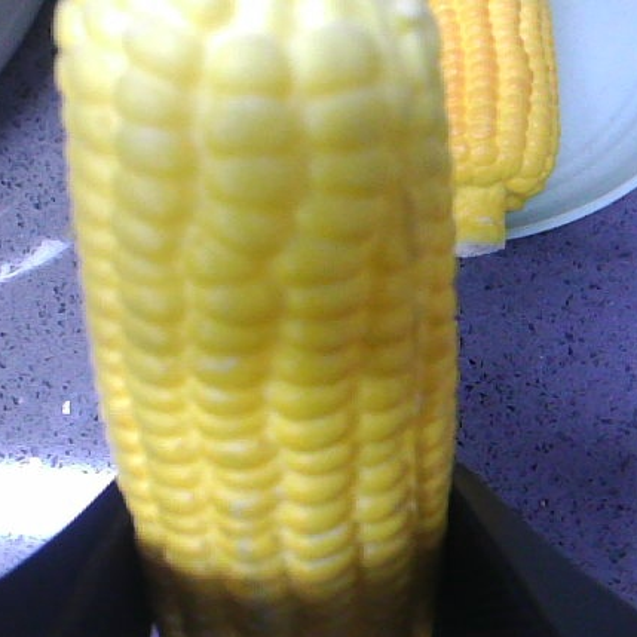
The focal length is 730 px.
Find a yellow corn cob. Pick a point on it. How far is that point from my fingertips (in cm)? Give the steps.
Where the fingertips would meet: pixel (302, 515), depth ≈ 12.0 cm
Yellow corn cob: pixel (259, 141), depth ≈ 6.5 cm
Ahead = object depth - fingertip depth = 6.5 - 12.0 = -5.5 cm
Right of the fingertips ≈ -0.4 cm
Down from the fingertips ≈ -4.7 cm
Straight-line distance = √(ahead² + right² + down²) = √((-5.5)² + (-0.4)² + (-4.7)²) = 7.2 cm
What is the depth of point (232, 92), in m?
0.06
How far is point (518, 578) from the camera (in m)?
0.08
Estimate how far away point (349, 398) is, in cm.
8.0
